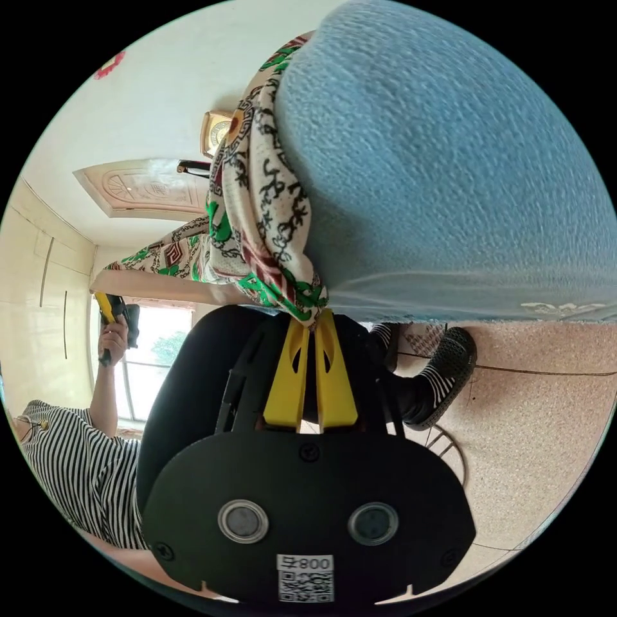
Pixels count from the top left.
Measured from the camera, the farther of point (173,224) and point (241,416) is point (173,224).
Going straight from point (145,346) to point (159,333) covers 0.4 meters.
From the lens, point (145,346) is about 2.4 meters away.
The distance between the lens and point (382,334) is 0.5 meters.
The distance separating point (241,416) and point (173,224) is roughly 2.6 meters.
